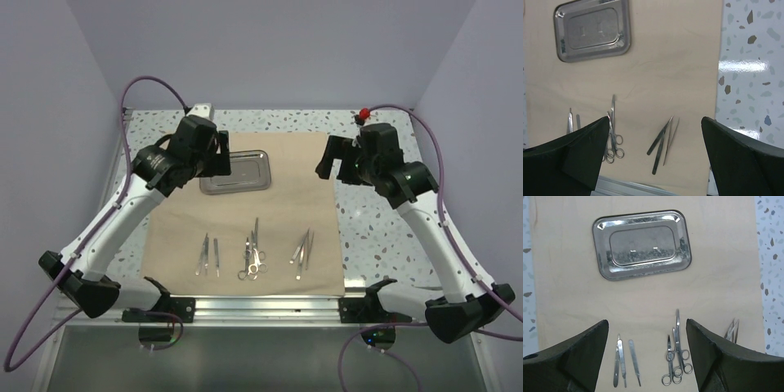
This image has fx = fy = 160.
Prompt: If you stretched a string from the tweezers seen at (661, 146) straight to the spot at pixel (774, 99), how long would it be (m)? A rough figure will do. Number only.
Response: 0.27

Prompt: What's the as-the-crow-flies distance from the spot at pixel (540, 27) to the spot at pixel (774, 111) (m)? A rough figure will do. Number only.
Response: 0.68

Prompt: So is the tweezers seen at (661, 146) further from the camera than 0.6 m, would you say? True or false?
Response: False.

